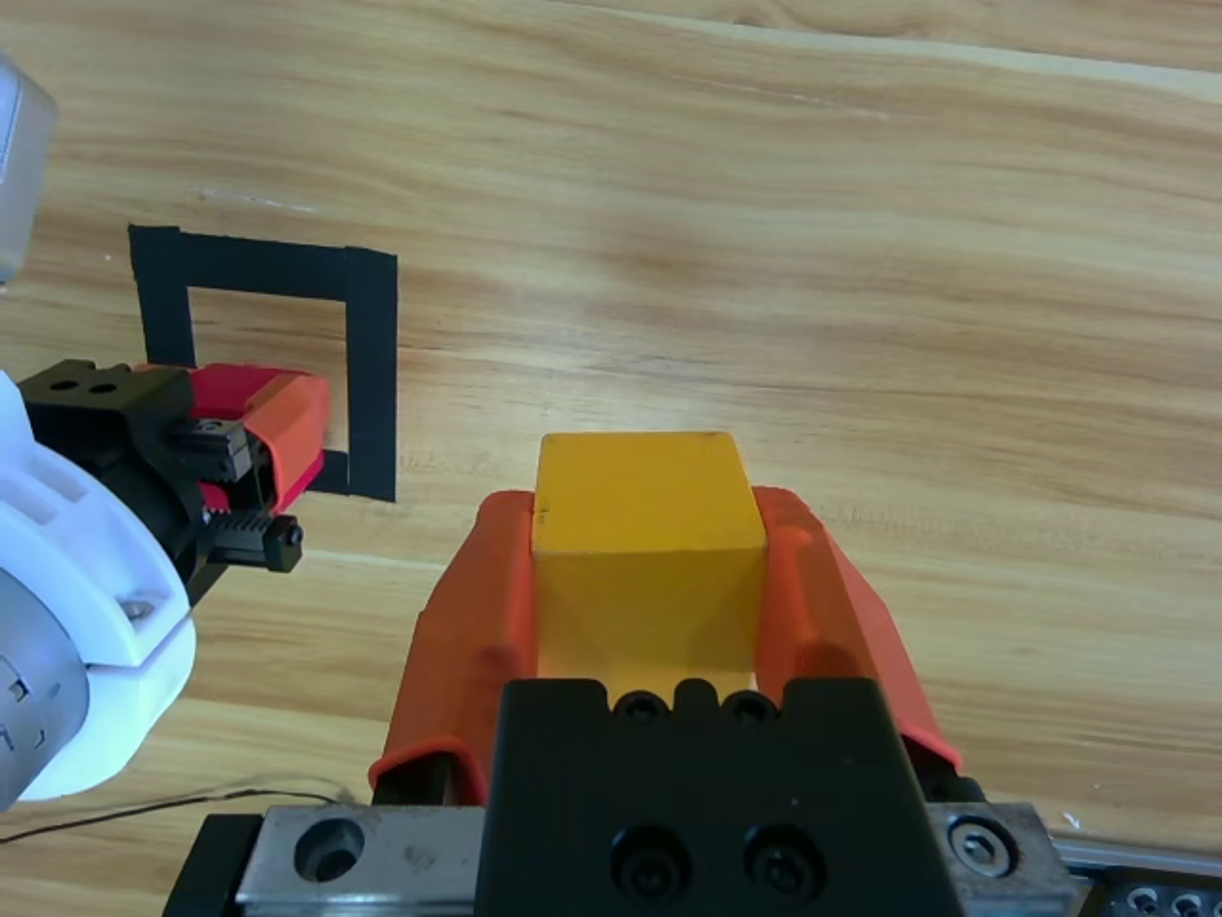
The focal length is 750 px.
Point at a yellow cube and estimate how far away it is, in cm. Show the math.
Position in the image: (652, 545)
Endpoints: (535, 566), (764, 566)
Apparent span = 764 - 535 = 229 px
Actual span ~ 3.8 cm
Distance from the camera = focal length * actual span / apparent span = 750 * 3.8 / 229 = 12.4 cm
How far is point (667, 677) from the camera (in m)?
0.14
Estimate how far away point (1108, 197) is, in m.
0.26
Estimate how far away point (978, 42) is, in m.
0.24
